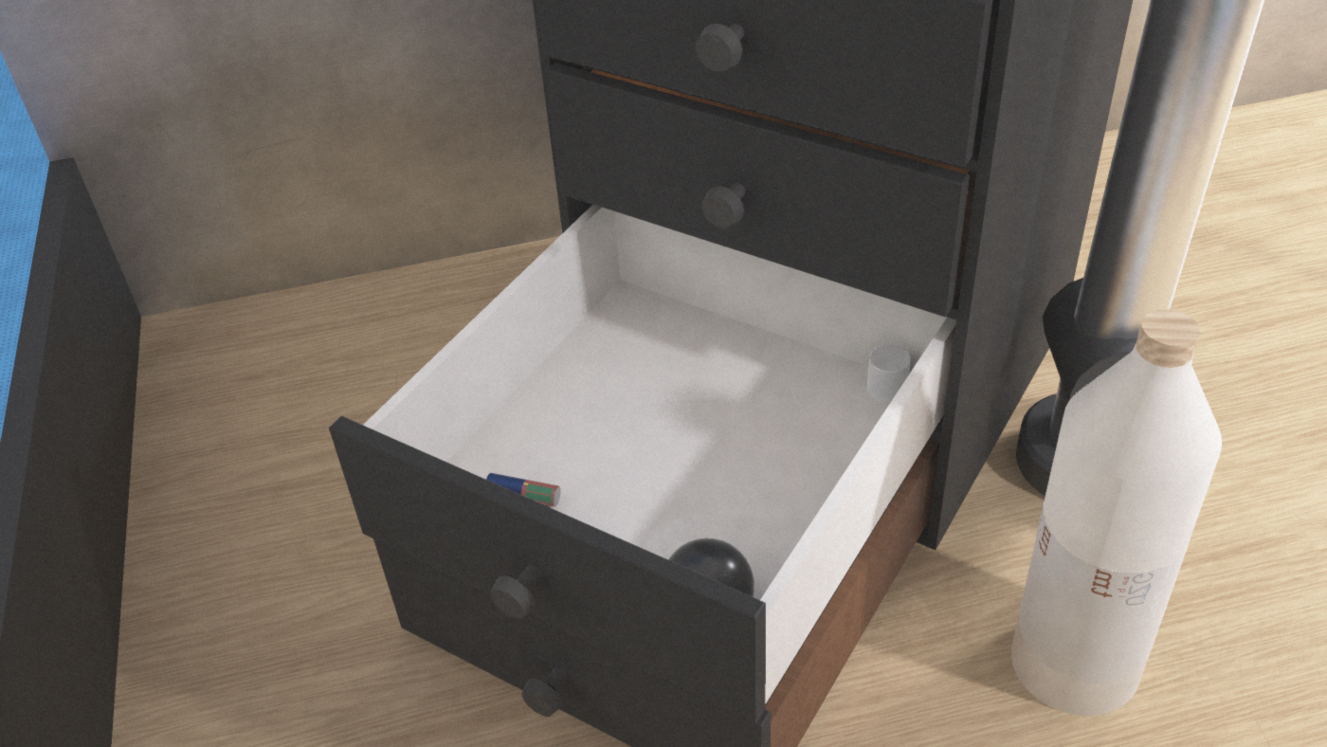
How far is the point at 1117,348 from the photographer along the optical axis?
2.986ft

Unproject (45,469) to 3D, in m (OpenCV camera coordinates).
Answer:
(-0.421, 0.066, 0.884)

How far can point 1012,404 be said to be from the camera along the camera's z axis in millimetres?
1078

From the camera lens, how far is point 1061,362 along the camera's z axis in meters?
0.95

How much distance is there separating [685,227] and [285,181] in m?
0.47

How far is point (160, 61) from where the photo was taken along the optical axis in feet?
3.56

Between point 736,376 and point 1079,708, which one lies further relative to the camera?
point 736,376

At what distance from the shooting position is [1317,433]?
105.8 centimetres

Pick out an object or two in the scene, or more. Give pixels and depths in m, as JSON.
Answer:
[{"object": "battery", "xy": [529, 488], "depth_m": 0.871}, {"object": "bottle", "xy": [1117, 522], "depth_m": 0.749}]

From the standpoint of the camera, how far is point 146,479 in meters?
1.09

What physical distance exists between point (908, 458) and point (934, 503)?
0.326 feet

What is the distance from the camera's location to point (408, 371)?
3.838ft

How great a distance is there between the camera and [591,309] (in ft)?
3.36

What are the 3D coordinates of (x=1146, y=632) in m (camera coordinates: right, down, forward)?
(0.307, 0.165, 0.826)

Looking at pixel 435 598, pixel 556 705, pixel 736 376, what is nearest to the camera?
pixel 556 705

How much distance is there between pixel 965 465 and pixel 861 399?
0.365 feet

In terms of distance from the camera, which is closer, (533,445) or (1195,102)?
(1195,102)

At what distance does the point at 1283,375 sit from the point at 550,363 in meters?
0.63
